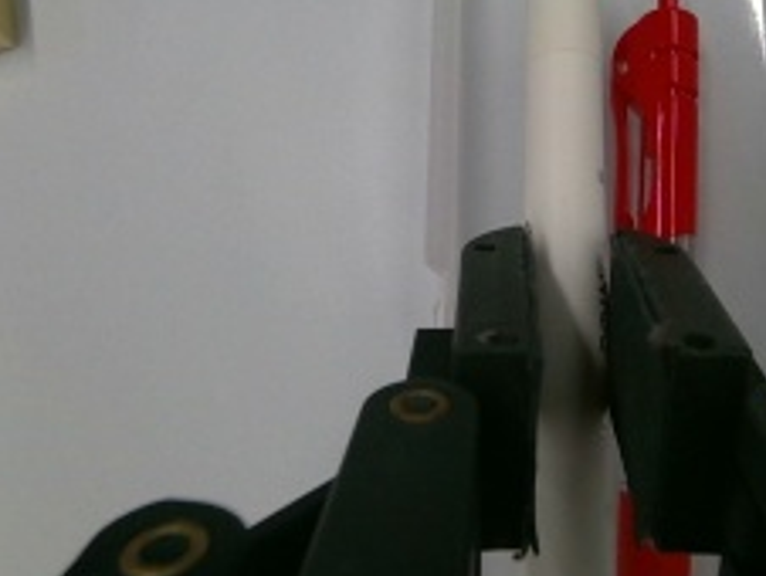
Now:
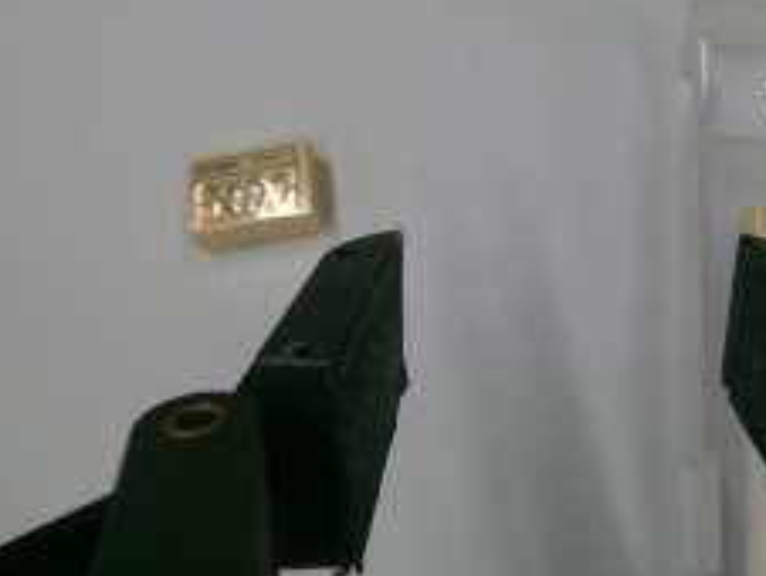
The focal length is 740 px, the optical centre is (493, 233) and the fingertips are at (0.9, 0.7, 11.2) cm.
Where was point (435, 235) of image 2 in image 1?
[152, 37]
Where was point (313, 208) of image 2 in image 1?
out of view
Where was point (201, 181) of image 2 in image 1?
out of view
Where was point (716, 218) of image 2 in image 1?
out of view
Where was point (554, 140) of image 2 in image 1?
out of view
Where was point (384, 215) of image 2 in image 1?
[92, 24]
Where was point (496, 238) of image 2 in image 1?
[225, 36]
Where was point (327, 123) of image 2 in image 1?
out of view
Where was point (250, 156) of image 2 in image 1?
out of view
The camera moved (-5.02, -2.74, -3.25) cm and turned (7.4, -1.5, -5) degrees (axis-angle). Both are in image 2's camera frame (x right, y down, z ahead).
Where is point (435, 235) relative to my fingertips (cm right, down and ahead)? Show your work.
In image 1: (152, 37)
Lens distortion: small
Corrected for the turn = (152, 37) rotated by (-7.4, 1.5, 5) degrees = (198, 111)
Shift in x = 198 - 435 = -237 px
Pixels from centre = 198 - 493 = -295 px
Depth = (focal length * move right - pixels from centre * move ahead) / shift = (740 * (-5.02) - (-295) * (-3.25)) / (-237) = (-3714.8 - 958.75) / (-237) = -4673.55 / (-237) = 19.7 cm
Right of the camera = (x - centre x) * depth / focal length = (435 - 493) * 19.7 / 740 = -1.5 cm
Down from the camera = (y - centre y) * depth / focal length = (235 - 233) * 19.7 / 740 = 0.1 cm
From the fingertips = (right, down, depth) - fingertips = (-1.5, 0.1, 19.7) - (0.9, 0.7, 11.2) = (-2.4, -0.6, 8.5) cm
Would the fingertips close on that exact spot? no
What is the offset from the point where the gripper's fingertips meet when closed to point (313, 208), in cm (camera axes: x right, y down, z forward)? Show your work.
In image 1: out of view, so can't triangulate
Estimated depth ≈ 18.8 cm
Right of the camera = (x - centre x) * depth / focal length = (313 - 493) * 18.8 / 740 = -4.6 cm
Down from the camera = (y - centre y) * depth / focal length = (208 - 233) * 18.8 / 740 = -0.6 cm
From the fingertips = (right, down, depth) - fingertips = (-4.6, -0.6, 18.8) - (0.9, 0.7, 11.2) = (-5.5, -1.3, 7.6) cm
Would the fingertips close on that exact spot? no
